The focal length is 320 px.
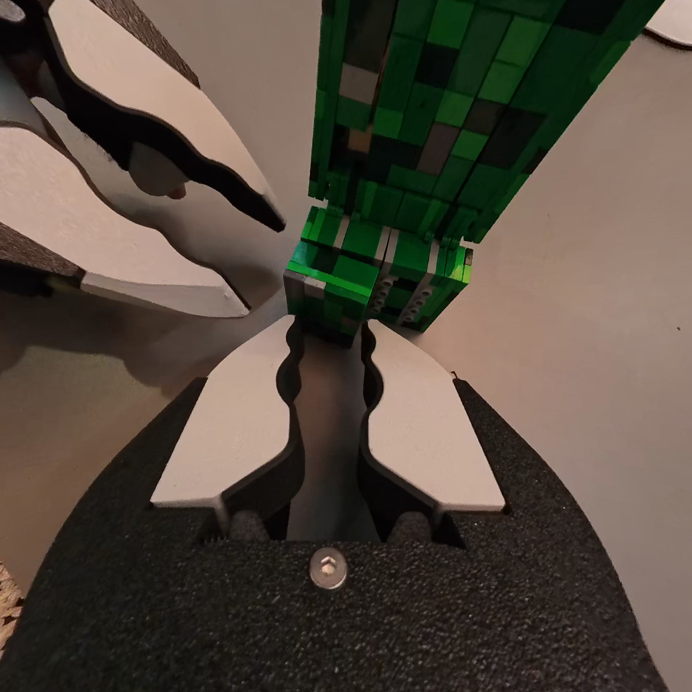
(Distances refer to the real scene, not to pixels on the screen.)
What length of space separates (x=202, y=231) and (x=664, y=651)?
0.28 meters

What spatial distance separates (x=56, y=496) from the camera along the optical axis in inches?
4.84

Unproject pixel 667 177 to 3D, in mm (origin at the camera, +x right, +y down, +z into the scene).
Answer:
(216, -114, 228)

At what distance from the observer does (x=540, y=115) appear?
83mm

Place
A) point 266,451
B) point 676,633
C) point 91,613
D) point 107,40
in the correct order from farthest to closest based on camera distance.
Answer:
1. point 676,633
2. point 107,40
3. point 266,451
4. point 91,613

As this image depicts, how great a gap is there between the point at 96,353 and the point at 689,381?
0.969ft

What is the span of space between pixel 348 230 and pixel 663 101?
1.013 ft

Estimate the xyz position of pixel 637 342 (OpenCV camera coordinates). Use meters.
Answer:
(0.155, -0.002, 0.180)

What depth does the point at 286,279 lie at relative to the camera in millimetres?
118

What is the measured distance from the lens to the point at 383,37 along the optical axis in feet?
0.25

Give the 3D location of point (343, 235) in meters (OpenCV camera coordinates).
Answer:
(-0.002, -0.042, 0.123)

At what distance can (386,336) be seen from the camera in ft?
0.37

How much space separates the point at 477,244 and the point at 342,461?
143 millimetres

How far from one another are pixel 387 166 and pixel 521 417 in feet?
0.42

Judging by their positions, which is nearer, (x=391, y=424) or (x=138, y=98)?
(x=391, y=424)

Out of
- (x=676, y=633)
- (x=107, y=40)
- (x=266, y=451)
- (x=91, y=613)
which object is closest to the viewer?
(x=91, y=613)

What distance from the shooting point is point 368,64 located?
3.21 inches

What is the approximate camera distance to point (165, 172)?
137 millimetres

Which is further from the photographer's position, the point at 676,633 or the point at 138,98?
the point at 676,633

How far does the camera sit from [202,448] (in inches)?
2.78

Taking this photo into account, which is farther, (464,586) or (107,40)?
(107,40)

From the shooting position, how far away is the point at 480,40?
0.239 ft

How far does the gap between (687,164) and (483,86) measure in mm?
262
